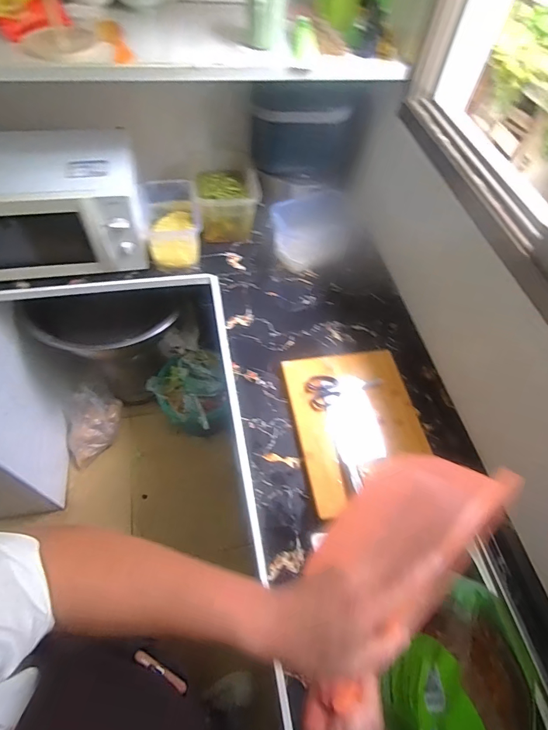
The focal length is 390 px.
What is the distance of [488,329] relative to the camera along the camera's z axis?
2.450ft

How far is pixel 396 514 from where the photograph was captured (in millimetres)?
395

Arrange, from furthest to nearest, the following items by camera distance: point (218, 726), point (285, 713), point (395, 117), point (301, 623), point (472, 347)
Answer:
point (395, 117)
point (472, 347)
point (285, 713)
point (218, 726)
point (301, 623)

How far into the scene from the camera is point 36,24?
726 mm

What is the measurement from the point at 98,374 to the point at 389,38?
142.4 centimetres

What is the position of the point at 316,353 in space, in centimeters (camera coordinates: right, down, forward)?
(10.7, -3.0, 99.3)

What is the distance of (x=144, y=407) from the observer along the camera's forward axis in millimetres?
1670

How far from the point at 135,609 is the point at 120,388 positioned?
144.9 centimetres

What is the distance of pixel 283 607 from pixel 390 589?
0.085 meters

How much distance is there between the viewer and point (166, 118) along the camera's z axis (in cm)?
112.3

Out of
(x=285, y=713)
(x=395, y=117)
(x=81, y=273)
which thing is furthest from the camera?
(x=81, y=273)

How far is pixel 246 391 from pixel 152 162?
2.534 feet

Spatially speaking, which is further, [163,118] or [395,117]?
[163,118]

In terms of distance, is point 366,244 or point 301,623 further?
point 366,244

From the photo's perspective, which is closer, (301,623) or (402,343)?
(301,623)

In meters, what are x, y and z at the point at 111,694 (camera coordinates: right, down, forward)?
(-0.186, 0.378, 0.449)

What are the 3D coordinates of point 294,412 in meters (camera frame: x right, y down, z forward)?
(0.046, 0.105, 0.879)

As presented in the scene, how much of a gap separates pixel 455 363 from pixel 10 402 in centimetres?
120.5

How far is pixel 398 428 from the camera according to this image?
841mm

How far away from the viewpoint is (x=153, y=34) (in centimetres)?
81.5

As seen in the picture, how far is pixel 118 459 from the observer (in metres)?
1.548

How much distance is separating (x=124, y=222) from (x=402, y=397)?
2.596ft

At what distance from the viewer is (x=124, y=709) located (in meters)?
0.448
